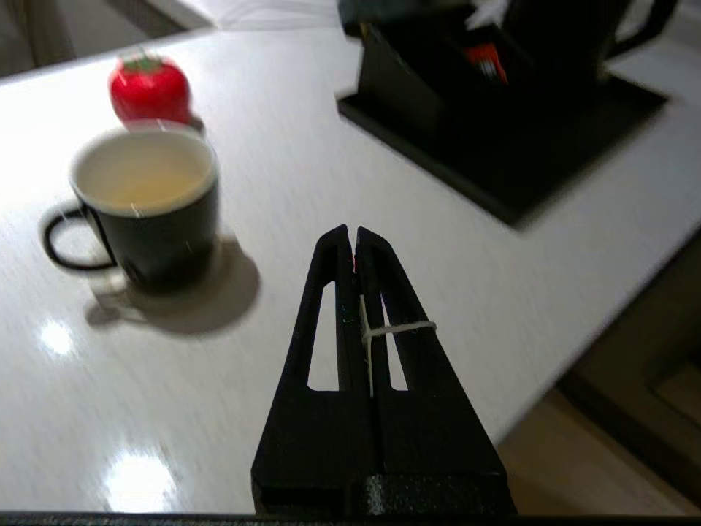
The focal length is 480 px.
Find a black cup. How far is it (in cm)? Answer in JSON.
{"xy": [153, 229], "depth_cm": 29.6}
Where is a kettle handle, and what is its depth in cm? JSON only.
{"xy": [647, 31], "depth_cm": 54.1}
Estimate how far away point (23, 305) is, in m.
0.342
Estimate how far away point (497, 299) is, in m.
0.386
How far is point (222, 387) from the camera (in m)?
0.315
